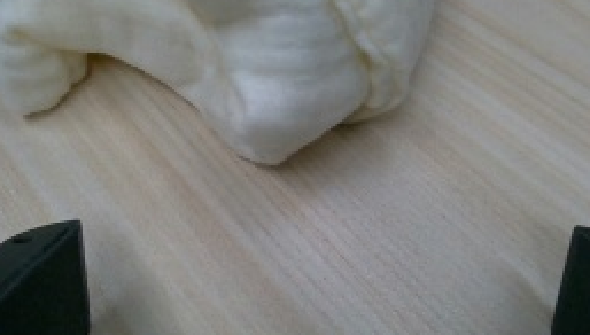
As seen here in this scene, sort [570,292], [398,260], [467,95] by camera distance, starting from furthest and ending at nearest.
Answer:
1. [467,95]
2. [398,260]
3. [570,292]

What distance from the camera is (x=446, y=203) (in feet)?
0.36

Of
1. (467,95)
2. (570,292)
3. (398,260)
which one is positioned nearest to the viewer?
(570,292)

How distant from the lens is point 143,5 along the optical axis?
10.5 cm

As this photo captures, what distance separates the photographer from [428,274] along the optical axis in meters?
0.10

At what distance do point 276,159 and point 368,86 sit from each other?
25 mm

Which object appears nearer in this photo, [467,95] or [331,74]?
[331,74]

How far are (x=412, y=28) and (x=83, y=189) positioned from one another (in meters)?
0.08

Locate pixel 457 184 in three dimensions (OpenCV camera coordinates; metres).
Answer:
(0.036, 0.004, 0.114)

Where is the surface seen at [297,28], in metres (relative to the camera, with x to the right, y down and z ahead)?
(0.000, -0.026, 0.095)

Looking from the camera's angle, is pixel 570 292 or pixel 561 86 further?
pixel 561 86

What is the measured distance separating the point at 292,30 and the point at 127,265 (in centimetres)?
5.7

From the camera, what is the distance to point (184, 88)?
0.12m

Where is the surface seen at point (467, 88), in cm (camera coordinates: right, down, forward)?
(4.3, -2.0, 12.9)

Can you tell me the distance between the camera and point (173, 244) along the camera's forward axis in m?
0.10

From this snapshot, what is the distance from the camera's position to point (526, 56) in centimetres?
13.5

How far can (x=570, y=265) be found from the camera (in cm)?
8.1

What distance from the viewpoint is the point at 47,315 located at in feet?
0.22

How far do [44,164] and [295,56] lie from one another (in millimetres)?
63

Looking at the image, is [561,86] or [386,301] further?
[561,86]

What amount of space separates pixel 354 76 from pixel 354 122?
1.8 cm

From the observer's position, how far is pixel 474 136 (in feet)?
0.40

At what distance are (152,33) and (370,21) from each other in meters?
0.05
